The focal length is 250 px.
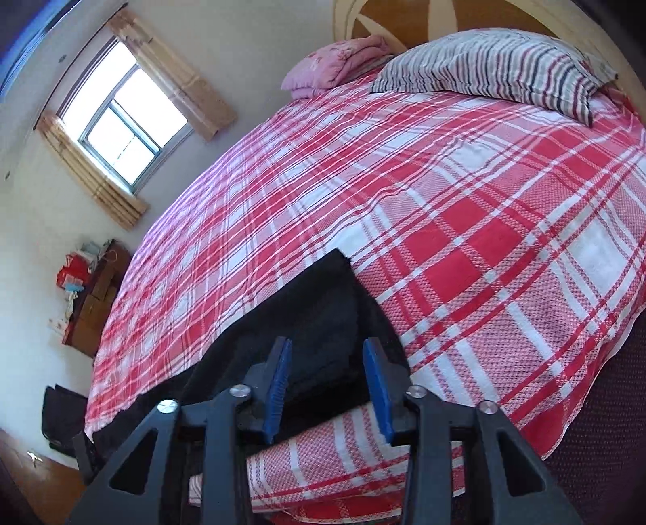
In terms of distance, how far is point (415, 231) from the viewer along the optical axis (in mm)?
192

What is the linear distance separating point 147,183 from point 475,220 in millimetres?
2754

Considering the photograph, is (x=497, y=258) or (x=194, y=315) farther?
(x=194, y=315)

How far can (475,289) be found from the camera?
5.16 inches

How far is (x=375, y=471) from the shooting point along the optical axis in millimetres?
104

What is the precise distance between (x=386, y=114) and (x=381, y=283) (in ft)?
1.443

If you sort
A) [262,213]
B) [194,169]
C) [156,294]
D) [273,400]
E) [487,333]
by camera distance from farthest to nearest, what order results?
[194,169]
[156,294]
[262,213]
[487,333]
[273,400]

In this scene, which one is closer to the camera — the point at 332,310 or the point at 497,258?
the point at 497,258

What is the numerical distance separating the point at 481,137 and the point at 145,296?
883 millimetres

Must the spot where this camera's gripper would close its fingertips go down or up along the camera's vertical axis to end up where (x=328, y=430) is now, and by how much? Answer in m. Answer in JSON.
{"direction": "down", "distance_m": 0.058}

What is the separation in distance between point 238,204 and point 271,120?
844 millimetres

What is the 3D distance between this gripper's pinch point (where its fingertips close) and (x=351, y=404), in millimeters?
42

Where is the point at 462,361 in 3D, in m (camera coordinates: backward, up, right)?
(-0.113, -0.045, 0.074)

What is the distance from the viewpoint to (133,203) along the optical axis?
1881mm

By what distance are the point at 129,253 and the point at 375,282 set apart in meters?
3.112

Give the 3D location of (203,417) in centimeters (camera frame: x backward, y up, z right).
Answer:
(-6.5, -4.6, -4.0)

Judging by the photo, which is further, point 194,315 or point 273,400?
point 194,315

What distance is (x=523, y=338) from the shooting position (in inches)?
3.89

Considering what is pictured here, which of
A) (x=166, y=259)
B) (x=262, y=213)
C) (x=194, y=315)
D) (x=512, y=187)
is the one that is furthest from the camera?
(x=166, y=259)

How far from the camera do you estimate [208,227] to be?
0.587m

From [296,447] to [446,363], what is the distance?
0.110m

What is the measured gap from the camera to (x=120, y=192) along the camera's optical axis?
1.744 metres

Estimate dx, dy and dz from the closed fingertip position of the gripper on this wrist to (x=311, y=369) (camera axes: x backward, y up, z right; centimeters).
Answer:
(-2.2, -2.2, -1.0)

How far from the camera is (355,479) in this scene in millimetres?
107

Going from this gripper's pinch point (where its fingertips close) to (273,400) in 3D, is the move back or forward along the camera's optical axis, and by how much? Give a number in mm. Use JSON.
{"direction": "back", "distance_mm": 51}

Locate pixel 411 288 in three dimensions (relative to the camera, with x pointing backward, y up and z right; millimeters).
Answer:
(-163, -8, 59)

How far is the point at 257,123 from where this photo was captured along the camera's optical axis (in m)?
1.870
